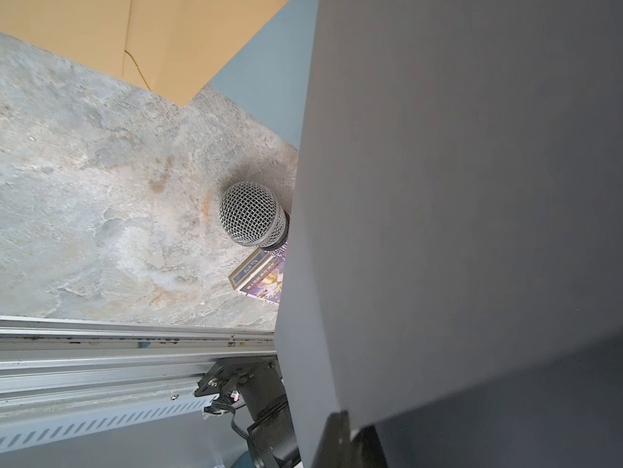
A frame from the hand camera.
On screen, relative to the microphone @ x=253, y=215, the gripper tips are lower.
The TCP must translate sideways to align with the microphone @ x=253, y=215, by 7.9 cm to the left.
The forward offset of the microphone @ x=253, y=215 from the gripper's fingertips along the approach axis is 17.3 cm.
